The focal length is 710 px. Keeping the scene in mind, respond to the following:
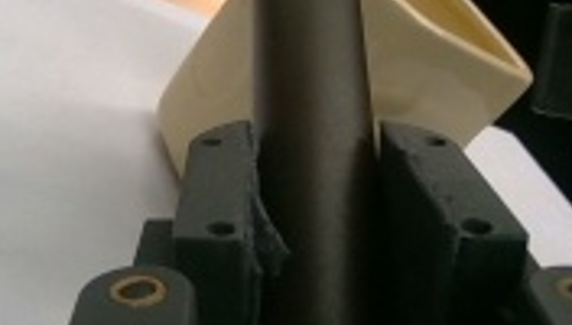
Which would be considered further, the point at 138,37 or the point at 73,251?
the point at 138,37

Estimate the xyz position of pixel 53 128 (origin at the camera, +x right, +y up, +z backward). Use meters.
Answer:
(-0.085, 0.012, -0.252)

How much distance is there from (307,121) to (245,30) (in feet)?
0.528

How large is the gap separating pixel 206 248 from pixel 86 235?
0.161 m

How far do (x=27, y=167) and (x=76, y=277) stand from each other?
45mm

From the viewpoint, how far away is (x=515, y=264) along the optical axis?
0.244 feet

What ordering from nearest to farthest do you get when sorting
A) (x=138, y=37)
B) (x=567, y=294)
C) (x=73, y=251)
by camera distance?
1. (x=567, y=294)
2. (x=73, y=251)
3. (x=138, y=37)

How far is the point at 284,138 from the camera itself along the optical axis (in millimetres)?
95

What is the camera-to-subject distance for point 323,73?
0.097 m

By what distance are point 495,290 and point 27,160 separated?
191 mm

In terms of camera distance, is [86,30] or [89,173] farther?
[86,30]

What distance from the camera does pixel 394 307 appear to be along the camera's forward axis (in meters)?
0.088

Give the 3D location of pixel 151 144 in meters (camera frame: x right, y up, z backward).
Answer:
(-0.055, 0.007, -0.284)

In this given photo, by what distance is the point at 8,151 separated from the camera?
0.229 m

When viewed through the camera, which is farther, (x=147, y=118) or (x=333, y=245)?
(x=147, y=118)

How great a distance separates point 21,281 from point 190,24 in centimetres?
22.5

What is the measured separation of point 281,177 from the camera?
9.4cm

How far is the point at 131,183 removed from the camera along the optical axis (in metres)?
0.258

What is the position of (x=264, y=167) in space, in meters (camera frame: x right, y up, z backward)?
(-0.003, -0.001, -0.097)

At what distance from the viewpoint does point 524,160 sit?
0.614 meters

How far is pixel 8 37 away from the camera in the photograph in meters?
0.275

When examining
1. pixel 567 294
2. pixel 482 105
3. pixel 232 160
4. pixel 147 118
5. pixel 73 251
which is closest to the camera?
pixel 567 294

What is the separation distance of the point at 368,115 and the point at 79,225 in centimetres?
15.1
